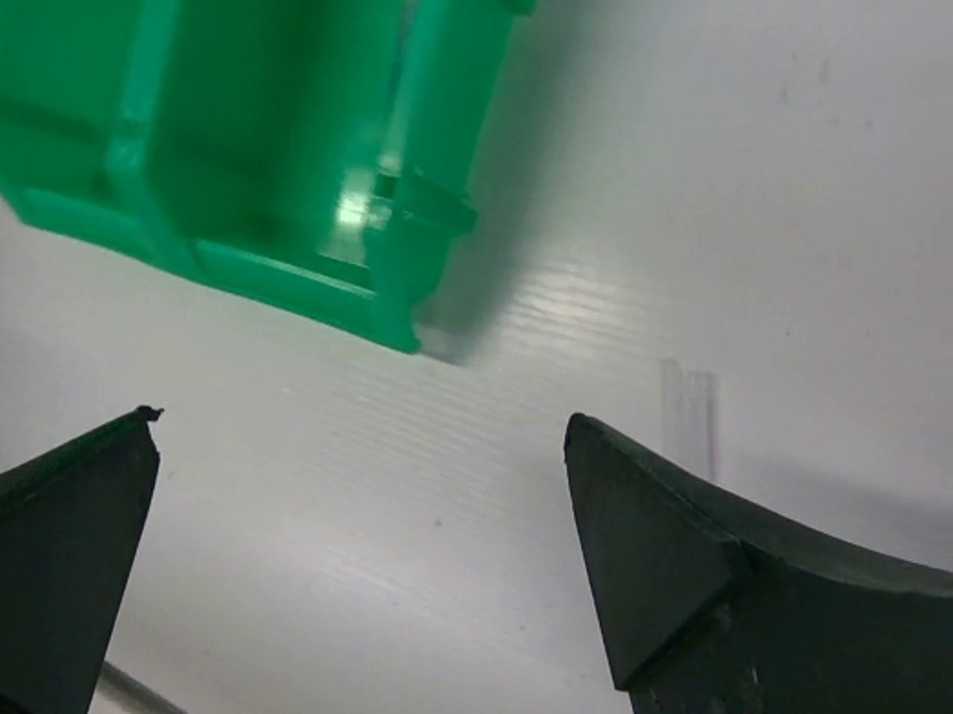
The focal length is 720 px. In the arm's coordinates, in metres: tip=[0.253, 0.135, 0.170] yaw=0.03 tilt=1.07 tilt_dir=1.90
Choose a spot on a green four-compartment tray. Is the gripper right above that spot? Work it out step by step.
Green four-compartment tray: pixel (234, 97)
Spot straight below the gripper: (547, 431)
Error right in the image ≈ -0.116 m
Error up in the image ≈ 0.139 m
Image right, in the arm's axes = (cos(yaw), sin(yaw)) = (cos(0.03), sin(0.03)) = (1.000, 0.030)
Image up, in the arm's axes = (-sin(yaw), cos(yaw)) = (-0.030, 1.000)
Move = error right * image right + error up * image up = -0.116 * (1.000, 0.030) + 0.139 * (-0.030, 1.000) = (-0.120, 0.136) m
Goal = tip + move = (0.253, 0.135) + (-0.120, 0.136) = (0.133, 0.271) m
Length of the move = sqrt((-0.120)^2 + 0.136^2) = 0.181 m
Lined up (within 0.02 m)? 0.181 >= 0.02, so no
